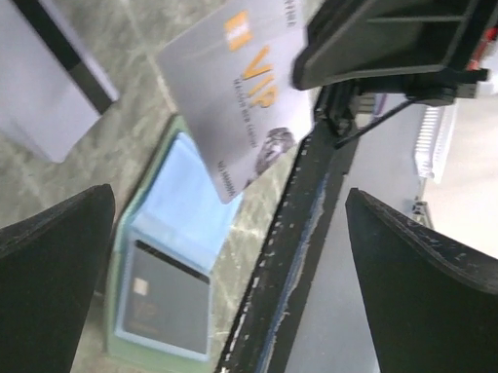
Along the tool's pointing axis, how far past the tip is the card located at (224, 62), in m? 0.022m
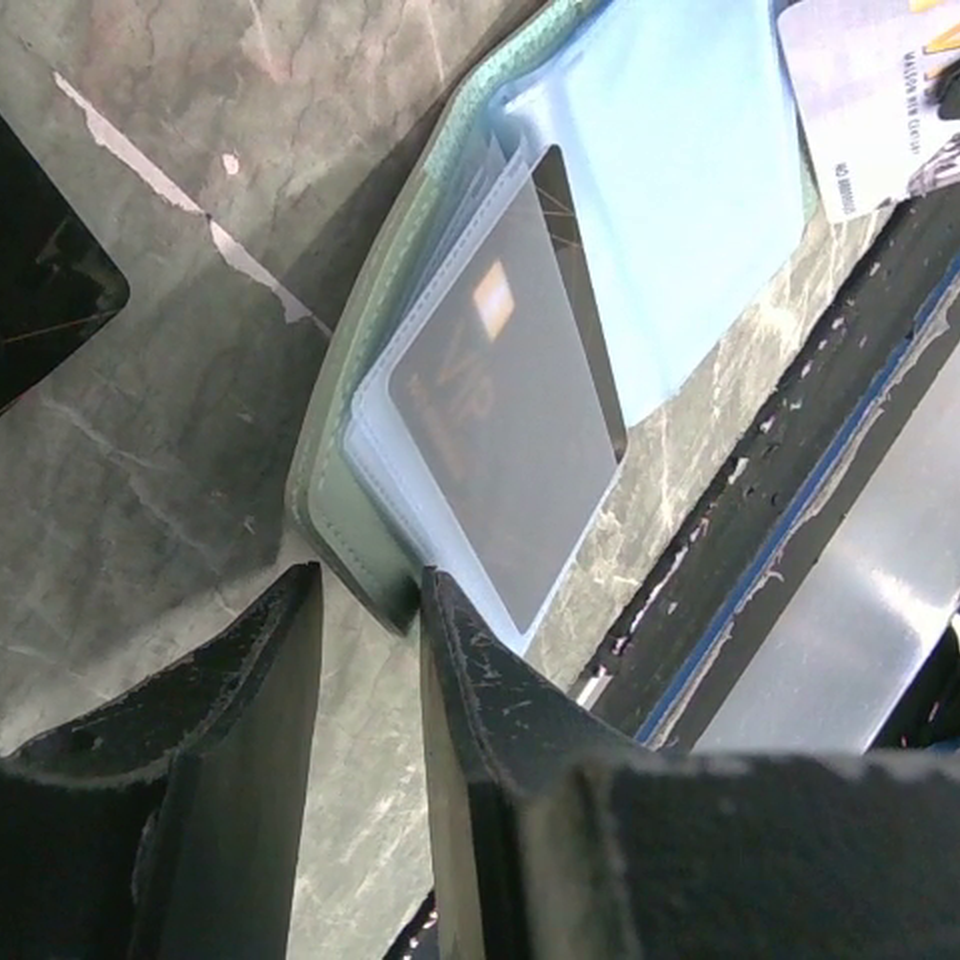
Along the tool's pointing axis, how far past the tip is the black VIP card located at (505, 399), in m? 0.027m
